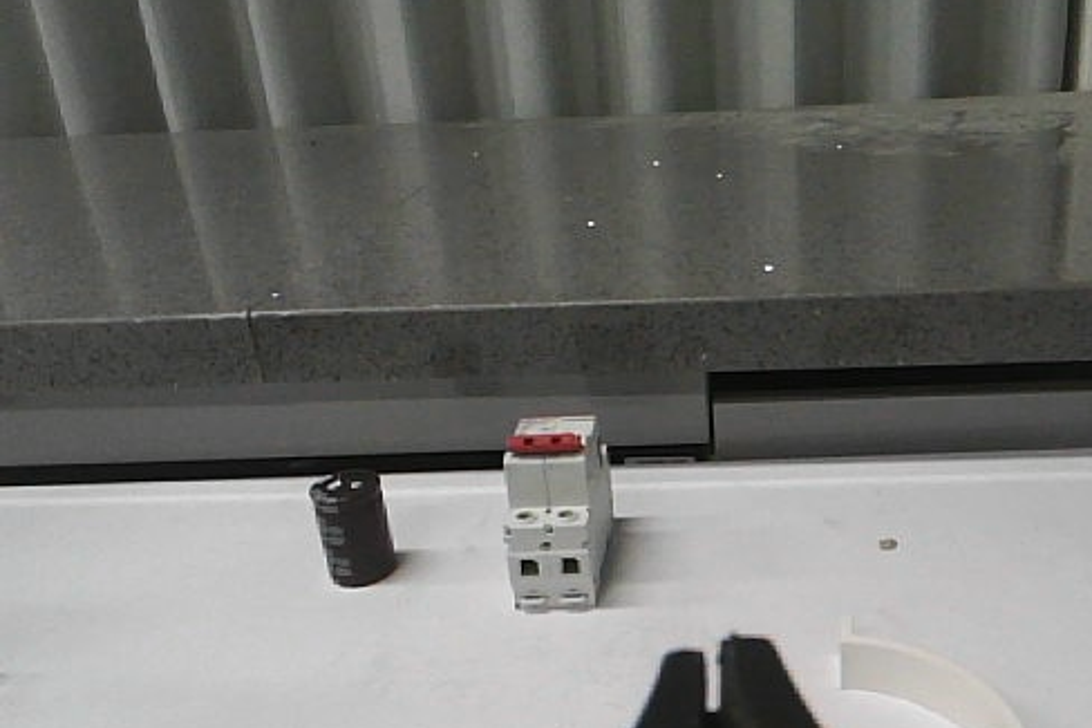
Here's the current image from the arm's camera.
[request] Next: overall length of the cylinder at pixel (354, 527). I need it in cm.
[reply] Approximately 5.3 cm.
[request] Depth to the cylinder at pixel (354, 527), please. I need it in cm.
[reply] 48.9 cm or so.
